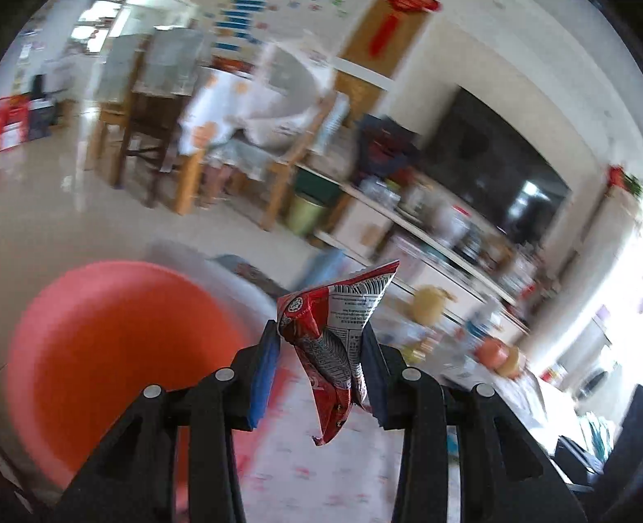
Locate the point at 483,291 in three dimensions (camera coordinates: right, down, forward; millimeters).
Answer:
(1125, 205, 1470)

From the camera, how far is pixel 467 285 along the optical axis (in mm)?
1461

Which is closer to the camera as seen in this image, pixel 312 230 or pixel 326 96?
pixel 326 96

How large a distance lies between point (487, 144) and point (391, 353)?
181.9 cm

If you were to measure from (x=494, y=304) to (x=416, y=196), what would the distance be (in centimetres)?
107.0

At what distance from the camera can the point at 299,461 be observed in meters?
0.17

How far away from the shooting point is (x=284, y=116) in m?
1.07

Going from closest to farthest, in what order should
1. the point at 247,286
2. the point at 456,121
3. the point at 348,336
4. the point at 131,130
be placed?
the point at 348,336 < the point at 247,286 < the point at 131,130 < the point at 456,121

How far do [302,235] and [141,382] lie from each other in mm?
1449

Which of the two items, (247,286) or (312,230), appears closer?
(247,286)

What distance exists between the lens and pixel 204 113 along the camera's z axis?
0.90 meters

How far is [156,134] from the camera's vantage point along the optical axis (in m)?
0.93

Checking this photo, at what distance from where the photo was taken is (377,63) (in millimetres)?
1290

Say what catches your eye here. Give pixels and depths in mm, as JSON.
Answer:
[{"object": "crumpled red snack wrapper", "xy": [334, 336], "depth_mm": 105}, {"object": "pink bin", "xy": [117, 348], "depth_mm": 203}]

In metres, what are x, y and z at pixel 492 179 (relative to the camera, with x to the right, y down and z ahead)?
(1.177, -0.566, 1.369)

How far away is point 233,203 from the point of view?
1.57m

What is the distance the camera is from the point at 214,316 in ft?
0.69

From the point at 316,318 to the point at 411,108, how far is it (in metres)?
1.75
